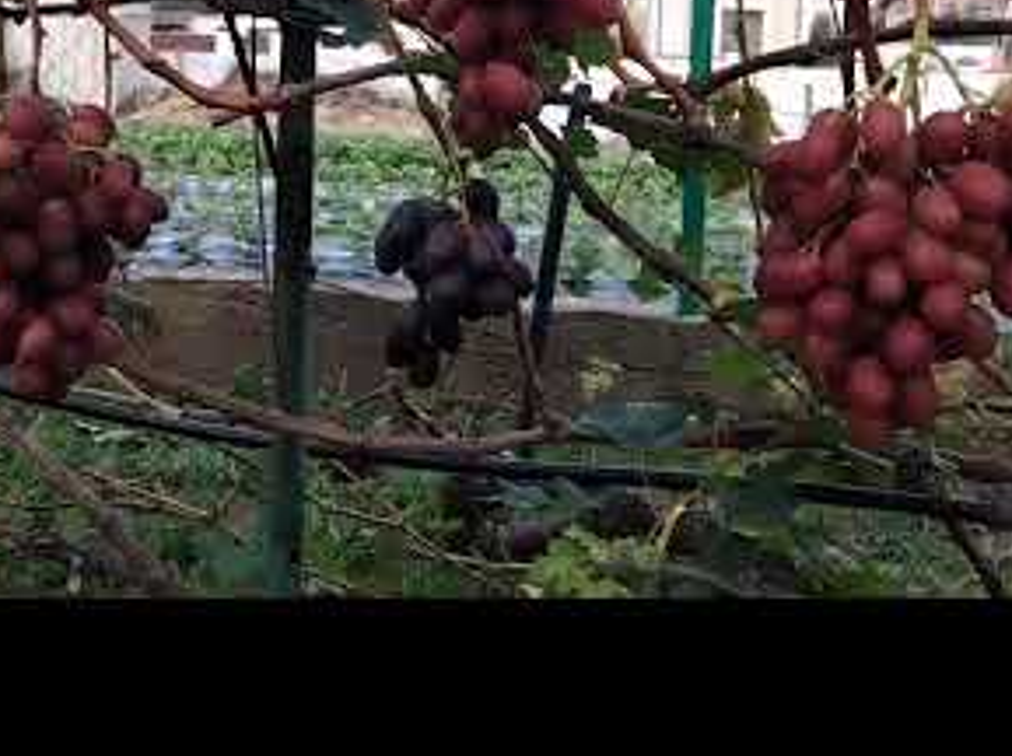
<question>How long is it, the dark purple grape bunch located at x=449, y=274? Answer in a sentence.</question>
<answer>It's about 0.23 m long.</answer>
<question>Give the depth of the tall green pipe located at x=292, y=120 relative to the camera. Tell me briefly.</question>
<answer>Estimated at 2.48 m.</answer>
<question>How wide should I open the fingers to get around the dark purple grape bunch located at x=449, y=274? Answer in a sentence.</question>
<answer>My estimate is 0.16 m.</answer>
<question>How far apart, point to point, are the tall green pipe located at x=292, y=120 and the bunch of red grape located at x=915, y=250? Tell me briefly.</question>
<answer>Roughly 0.81 m in a straight line.</answer>
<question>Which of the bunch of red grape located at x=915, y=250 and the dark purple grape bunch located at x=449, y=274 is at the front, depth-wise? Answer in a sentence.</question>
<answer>That's the bunch of red grape.</answer>
